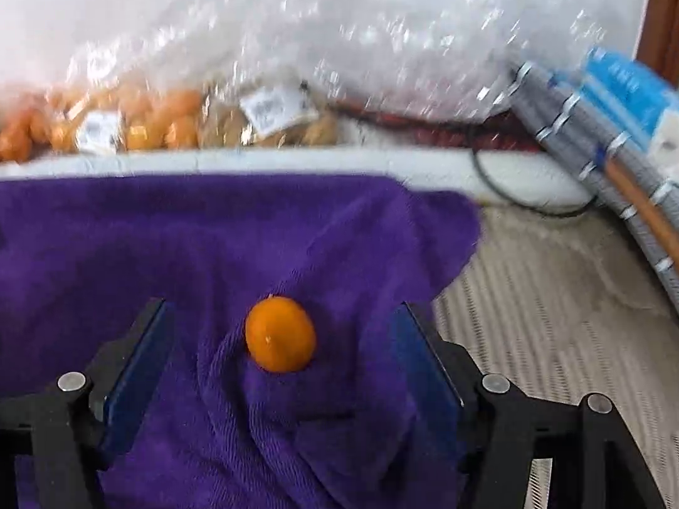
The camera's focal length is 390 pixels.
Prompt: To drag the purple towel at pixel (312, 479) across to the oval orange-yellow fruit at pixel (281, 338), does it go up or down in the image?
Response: up

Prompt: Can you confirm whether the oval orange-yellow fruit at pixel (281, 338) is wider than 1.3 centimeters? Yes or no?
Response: yes

